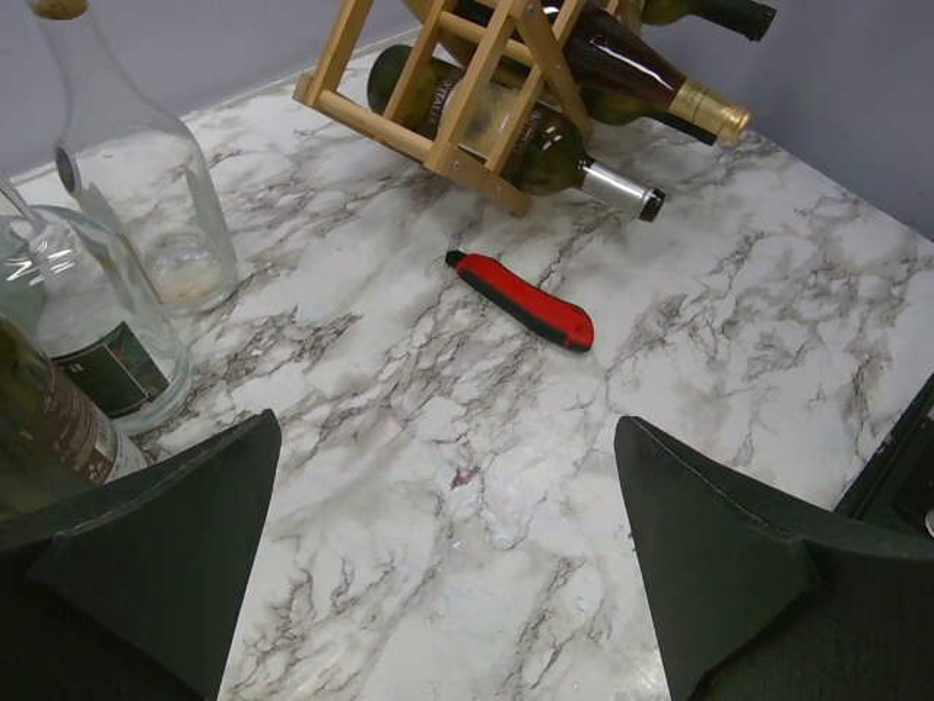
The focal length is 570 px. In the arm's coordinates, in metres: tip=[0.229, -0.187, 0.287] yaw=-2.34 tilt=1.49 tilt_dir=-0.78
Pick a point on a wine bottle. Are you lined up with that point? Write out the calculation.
Wine bottle: pixel (549, 161)
Where the gripper would land if it went straight down: (425, 627)
Gap right in the image ≈ 0.088 m
Gap up in the image ≈ 0.354 m
Image right, in the arm's axes = (cos(yaw), sin(yaw)) = (cos(-2.34), sin(-2.34)) = (-0.696, -0.718)
Image up, in the arm's axes = (-sin(yaw), cos(yaw)) = (0.718, -0.696)
Move = gap right × image right + gap up × image up = 0.088 × (-0.696, -0.718) + 0.354 × (0.718, -0.696) = (0.193, -0.310) m
Goal = tip + move = (0.229, -0.187) + (0.193, -0.310) = (0.422, -0.497) m
Length of the move = √(0.193² + (-0.310)²) = 0.365 m
Lined up (within 0.02 m)? 0.365 ≥ 0.02, so no
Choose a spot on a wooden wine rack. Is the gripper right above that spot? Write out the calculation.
Wooden wine rack: pixel (485, 40)
Where the gripper would land if it went straight down: (425, 627)
Gap right in the image ≈ 0.019 m
Gap up in the image ≈ 0.298 m
Image right, in the arm's axes = (cos(yaw), sin(yaw)) = (cos(-2.34), sin(-2.34)) = (-0.696, -0.718)
Image up, in the arm's axes = (-sin(yaw), cos(yaw)) = (0.718, -0.696)
Move = gap right × image right + gap up × image up = 0.019 × (-0.696, -0.718) + 0.298 × (0.718, -0.696) = (0.201, -0.221) m
Goal = tip + move = (0.229, -0.187) + (0.201, -0.221) = (0.430, -0.408) m
Length of the move = √(0.201² + (-0.221)²) = 0.299 m
Lined up (within 0.02 m)? 0.299 ≥ 0.02, so no
